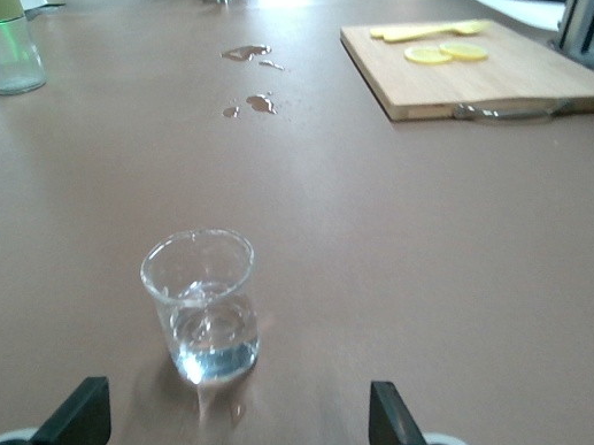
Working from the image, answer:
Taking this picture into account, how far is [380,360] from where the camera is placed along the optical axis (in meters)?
0.22

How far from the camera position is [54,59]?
66.2cm

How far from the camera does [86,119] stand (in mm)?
470

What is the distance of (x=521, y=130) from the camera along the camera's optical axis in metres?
0.42

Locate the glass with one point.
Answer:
(200, 307)

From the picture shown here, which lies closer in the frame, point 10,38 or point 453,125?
point 453,125

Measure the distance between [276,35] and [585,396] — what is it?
680mm

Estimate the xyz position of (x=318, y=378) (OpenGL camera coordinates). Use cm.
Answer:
(1.0, -7.4, -20.9)

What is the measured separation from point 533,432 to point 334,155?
257mm

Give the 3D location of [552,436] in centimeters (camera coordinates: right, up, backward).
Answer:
(10.5, -8.8, -18.6)

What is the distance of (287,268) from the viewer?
27.2 centimetres

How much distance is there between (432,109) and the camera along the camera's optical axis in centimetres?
44.1

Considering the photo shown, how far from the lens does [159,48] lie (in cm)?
69.3

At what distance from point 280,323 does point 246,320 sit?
19mm

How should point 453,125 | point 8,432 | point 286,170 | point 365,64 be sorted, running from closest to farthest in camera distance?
1. point 8,432
2. point 286,170
3. point 453,125
4. point 365,64

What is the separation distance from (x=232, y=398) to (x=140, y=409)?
42 millimetres

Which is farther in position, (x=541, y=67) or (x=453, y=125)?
(x=541, y=67)

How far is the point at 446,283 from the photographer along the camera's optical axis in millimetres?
259
